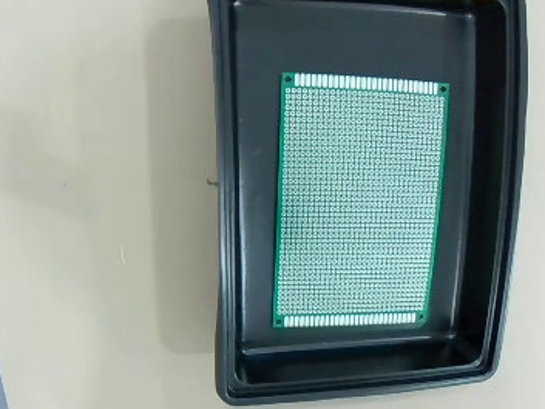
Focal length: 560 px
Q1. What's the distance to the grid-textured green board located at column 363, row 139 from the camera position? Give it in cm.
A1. 24.3 centimeters.

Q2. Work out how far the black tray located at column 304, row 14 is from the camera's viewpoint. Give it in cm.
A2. 22.3 centimeters.

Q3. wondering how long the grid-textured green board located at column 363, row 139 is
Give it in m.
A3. 0.120 meters.

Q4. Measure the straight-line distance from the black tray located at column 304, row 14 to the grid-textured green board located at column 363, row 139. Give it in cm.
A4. 6.2 centimeters.

